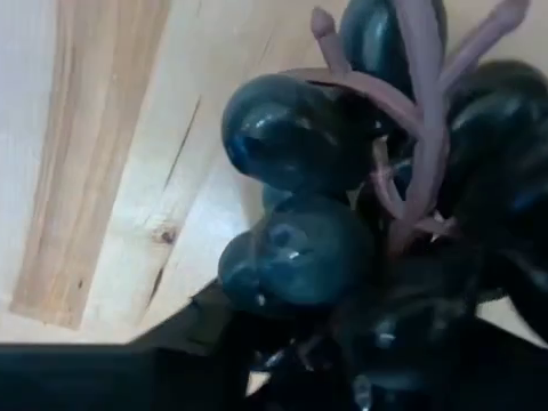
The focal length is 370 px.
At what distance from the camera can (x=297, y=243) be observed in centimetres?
6.4

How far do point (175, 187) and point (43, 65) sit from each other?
0.040 m

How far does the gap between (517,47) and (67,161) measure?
0.109 metres

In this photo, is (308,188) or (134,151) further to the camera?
(134,151)

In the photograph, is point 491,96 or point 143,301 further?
point 143,301

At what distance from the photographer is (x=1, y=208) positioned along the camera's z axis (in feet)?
0.350

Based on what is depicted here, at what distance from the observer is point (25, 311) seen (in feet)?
0.450

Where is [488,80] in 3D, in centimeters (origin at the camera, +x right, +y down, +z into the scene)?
(3.6, -2.1, 6.2)

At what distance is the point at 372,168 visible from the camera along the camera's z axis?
69 mm

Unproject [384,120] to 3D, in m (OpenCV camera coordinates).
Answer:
(0.020, -0.015, 0.067)

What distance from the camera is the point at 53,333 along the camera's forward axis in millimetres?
146

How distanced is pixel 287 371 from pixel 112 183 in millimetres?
66

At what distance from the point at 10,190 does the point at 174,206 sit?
4.5cm

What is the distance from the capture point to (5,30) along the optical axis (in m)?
0.077

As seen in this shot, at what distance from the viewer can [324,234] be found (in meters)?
0.064

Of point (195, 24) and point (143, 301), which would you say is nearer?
point (195, 24)

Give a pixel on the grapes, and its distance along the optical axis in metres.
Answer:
(414,230), 0.067 metres

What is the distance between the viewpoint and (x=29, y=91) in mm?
85
